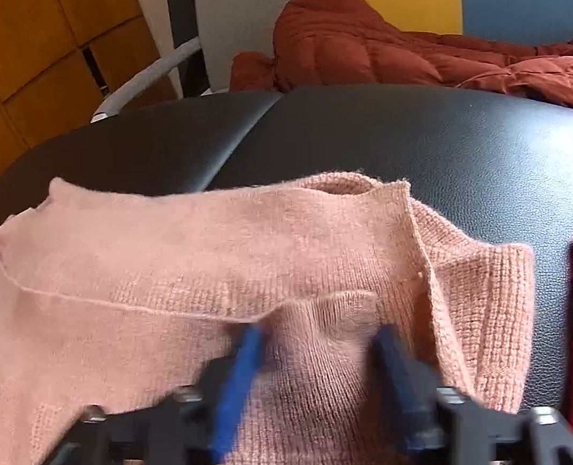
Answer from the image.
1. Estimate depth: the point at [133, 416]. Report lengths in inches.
2.7 inches or so.
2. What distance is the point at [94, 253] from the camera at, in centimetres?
Its depth is about 17.3 centimetres.
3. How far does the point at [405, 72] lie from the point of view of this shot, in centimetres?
Somewhere near 40.3 centimetres.
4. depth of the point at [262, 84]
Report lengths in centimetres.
Roughly 64.6 centimetres.
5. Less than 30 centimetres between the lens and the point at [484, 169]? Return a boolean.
True
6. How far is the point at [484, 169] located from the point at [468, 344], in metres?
About 0.146 metres apart.
